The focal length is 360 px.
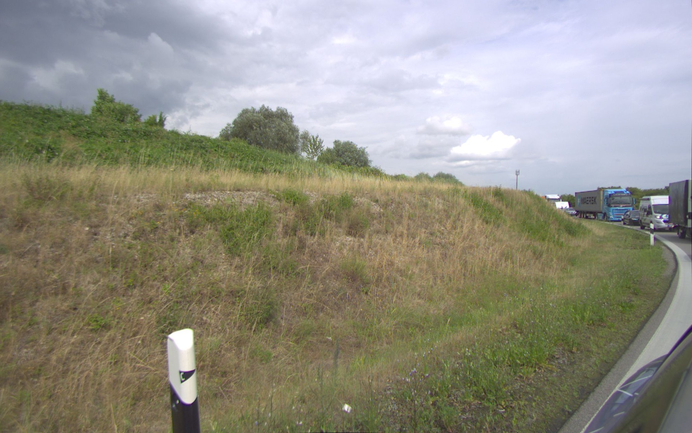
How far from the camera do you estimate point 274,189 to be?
830cm

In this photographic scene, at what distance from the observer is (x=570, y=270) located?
11.0 metres

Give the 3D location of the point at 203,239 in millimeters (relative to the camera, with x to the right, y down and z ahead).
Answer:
(-2309, 429, 5986)

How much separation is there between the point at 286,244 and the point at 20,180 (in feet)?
14.0

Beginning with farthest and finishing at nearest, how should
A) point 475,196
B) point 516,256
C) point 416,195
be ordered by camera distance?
point 475,196
point 416,195
point 516,256

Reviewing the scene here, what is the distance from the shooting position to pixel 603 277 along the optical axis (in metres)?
7.81

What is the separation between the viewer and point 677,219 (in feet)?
71.0

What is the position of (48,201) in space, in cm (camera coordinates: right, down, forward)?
(-448, -15, 548)

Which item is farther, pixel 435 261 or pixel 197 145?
pixel 197 145

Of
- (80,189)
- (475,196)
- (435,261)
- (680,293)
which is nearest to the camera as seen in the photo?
(80,189)

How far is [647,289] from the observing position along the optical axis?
23.0 ft

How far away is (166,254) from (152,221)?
0.77 m

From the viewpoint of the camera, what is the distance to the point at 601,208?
47.6 metres

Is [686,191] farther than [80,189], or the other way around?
[686,191]

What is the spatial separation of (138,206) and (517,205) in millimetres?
18838

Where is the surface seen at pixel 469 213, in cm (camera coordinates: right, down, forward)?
(486, 4, 1355)

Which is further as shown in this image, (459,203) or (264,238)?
(459,203)

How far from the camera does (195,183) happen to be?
326 inches

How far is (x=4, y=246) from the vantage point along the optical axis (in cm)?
454

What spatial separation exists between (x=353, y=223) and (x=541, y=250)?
772 centimetres

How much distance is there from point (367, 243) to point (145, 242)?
4.42 meters

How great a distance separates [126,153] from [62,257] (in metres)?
9.33

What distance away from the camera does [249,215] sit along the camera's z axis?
271 inches
